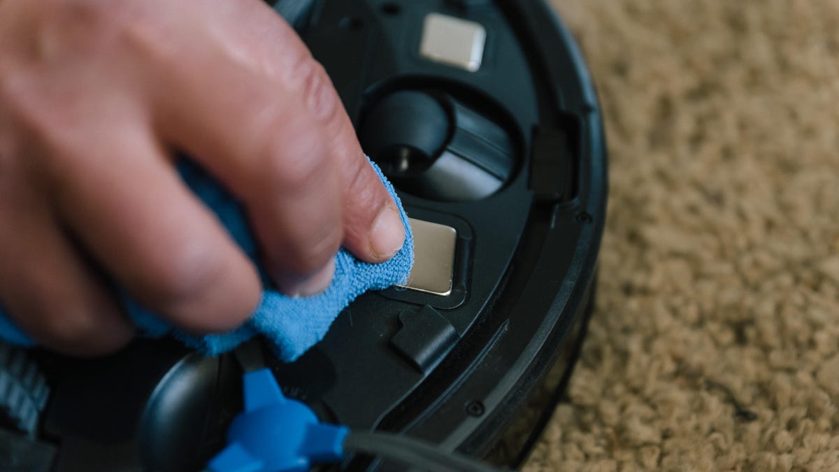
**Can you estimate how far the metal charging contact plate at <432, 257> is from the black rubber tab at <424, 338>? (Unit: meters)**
0.027 m

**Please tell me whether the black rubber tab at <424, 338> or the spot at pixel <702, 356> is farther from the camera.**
the spot at pixel <702, 356>

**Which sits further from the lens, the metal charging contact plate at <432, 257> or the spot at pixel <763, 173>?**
the spot at pixel <763, 173>

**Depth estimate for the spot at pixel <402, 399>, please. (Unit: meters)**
0.307 m

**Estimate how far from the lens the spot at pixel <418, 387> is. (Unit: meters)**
0.310 m

